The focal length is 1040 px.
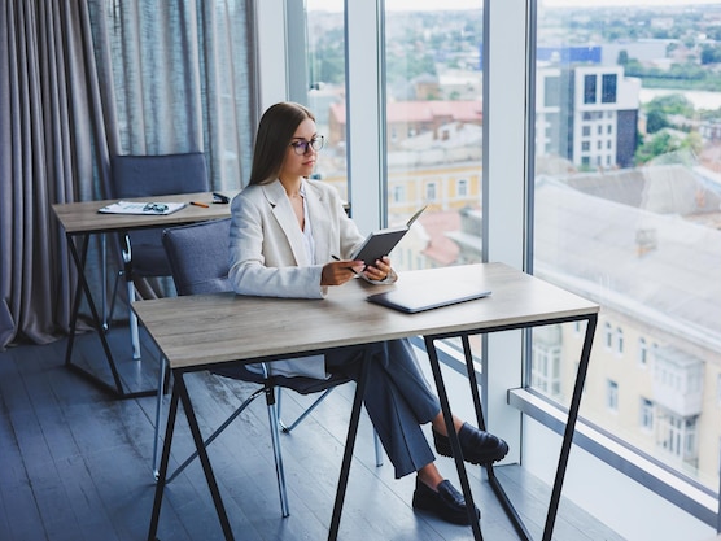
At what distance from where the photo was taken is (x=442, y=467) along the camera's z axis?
3468mm

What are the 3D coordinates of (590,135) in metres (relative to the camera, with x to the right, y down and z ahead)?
(0.69, -0.41, 3.11)

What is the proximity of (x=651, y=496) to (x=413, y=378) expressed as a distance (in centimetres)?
75

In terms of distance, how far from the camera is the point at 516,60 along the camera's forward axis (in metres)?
3.31

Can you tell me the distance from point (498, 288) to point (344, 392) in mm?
1417

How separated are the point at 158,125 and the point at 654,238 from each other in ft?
10.4

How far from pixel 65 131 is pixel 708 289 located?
3421mm

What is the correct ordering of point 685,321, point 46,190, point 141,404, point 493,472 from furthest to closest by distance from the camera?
1. point 46,190
2. point 141,404
3. point 493,472
4. point 685,321

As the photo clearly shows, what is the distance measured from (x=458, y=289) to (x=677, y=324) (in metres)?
0.60

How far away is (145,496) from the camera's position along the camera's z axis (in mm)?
3307

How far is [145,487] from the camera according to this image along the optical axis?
11.1ft

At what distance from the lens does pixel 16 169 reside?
16.3ft

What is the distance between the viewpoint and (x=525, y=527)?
119 inches

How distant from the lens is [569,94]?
10.5 feet

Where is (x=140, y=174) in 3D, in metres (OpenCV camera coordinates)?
(-1.06, -0.46, 5.01)

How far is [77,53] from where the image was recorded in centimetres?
504

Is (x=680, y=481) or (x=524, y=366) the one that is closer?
(x=680, y=481)

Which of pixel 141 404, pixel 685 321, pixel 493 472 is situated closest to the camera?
pixel 685 321

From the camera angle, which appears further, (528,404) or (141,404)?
(141,404)

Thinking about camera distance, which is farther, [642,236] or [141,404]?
[141,404]

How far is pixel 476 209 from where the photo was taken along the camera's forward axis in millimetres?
3927

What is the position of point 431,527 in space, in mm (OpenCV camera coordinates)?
(208, 756, 3045)

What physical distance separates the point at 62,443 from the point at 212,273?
1041mm
